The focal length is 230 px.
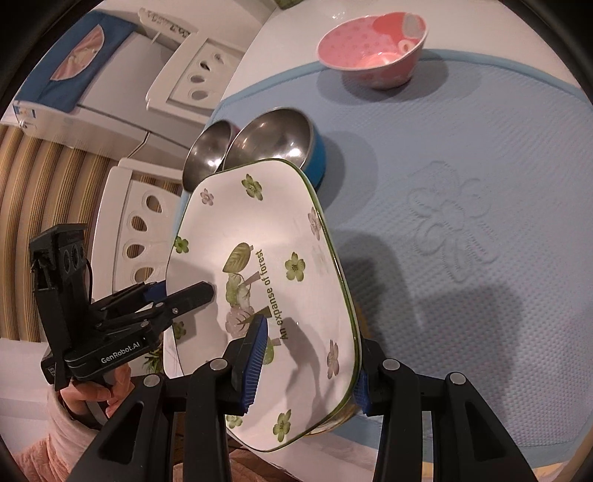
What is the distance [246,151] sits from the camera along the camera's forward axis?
24.2 cm

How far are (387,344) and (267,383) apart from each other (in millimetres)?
114

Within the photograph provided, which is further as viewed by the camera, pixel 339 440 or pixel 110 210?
pixel 110 210

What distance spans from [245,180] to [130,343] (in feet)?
0.421

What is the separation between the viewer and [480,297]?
0.464ft

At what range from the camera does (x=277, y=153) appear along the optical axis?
0.242 meters

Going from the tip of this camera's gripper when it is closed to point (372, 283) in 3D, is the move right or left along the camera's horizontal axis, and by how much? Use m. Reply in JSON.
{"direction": "right", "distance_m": 0.068}

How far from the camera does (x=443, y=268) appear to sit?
0.538 feet

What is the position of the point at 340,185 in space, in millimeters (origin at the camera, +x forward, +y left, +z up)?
(224, -45, 77)

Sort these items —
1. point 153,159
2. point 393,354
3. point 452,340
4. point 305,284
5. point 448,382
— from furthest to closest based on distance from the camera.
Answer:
point 153,159 > point 393,354 > point 452,340 > point 305,284 > point 448,382

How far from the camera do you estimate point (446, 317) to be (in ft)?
0.519

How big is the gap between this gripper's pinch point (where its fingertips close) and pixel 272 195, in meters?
0.076

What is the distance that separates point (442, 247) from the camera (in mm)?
165

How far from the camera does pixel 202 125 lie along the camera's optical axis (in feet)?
1.563

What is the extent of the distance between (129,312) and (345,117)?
313 mm

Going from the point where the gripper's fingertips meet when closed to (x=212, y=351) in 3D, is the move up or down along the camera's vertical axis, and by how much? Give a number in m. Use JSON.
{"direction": "down", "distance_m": 0.037}

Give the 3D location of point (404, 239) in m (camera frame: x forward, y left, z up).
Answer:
(0.185, -0.096, 0.019)

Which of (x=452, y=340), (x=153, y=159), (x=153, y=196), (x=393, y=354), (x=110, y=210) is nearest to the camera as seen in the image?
(x=452, y=340)

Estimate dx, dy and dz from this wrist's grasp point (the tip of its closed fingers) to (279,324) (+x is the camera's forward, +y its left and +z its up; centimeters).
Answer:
(0.5, 1.1, -0.1)

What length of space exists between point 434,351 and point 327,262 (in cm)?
14.2

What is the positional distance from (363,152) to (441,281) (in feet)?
0.485

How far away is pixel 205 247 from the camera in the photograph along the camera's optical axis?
0.577 feet

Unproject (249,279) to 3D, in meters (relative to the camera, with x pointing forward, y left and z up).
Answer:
(0.155, 0.032, -0.012)

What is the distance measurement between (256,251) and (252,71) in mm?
480

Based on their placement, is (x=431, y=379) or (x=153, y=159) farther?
(x=153, y=159)

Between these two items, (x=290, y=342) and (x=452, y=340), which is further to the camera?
(x=452, y=340)

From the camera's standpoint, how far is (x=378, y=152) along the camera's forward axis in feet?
0.665
